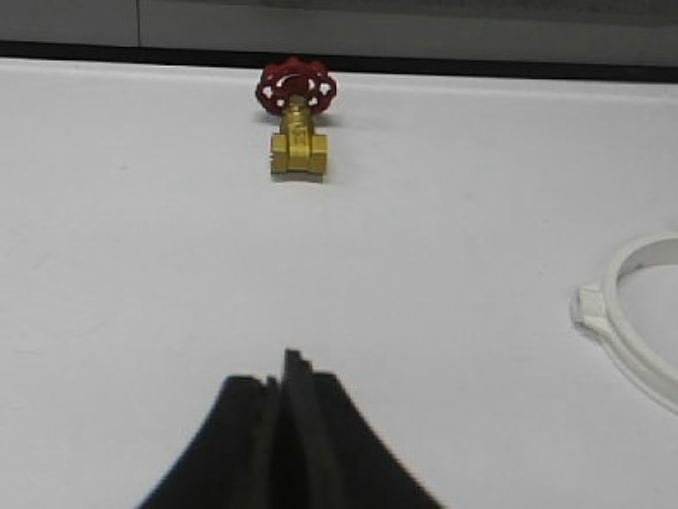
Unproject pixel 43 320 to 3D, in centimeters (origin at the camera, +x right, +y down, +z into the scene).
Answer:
(-14.7, 3.3, 41.3)

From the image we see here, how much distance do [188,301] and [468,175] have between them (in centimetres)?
20.0

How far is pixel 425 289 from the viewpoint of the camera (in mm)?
459

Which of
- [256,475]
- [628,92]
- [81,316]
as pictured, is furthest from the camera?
[628,92]

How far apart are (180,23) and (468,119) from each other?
20.5cm

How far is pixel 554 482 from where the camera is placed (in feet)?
1.26

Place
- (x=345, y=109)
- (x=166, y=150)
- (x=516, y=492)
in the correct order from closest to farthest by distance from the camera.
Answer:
(x=516, y=492), (x=166, y=150), (x=345, y=109)

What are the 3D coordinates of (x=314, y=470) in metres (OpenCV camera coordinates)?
(-0.003, 0.024, 0.093)

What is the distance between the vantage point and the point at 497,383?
41.9 cm

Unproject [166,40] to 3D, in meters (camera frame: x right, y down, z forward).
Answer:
(-0.119, -0.148, 0.576)

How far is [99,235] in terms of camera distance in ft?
1.51

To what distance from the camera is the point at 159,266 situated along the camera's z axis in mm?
448

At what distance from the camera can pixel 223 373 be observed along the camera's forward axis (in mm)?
402

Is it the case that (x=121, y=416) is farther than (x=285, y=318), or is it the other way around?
(x=285, y=318)

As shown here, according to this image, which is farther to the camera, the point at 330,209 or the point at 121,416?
the point at 330,209

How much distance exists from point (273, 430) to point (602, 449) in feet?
1.07

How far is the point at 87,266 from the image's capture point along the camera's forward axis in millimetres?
442

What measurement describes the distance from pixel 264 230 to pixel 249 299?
0.175ft

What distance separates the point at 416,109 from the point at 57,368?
0.30m

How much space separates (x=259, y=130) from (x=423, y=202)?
0.385ft

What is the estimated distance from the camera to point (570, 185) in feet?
1.75

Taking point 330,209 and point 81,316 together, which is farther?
point 330,209

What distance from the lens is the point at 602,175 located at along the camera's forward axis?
0.54 m
